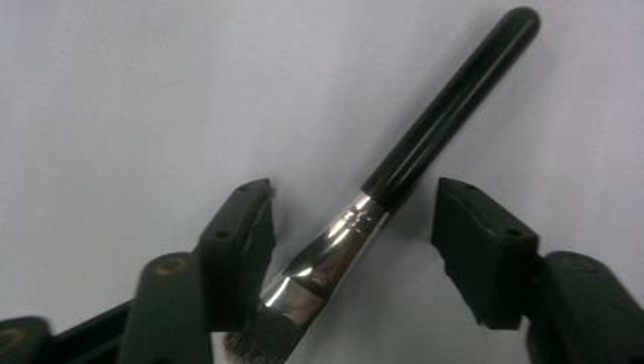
Ignore everything else; how wide is the silver ferrule at (296, 294)?
14 mm.

Whats the length of the silver ferrule at (296, 294)
41 mm.

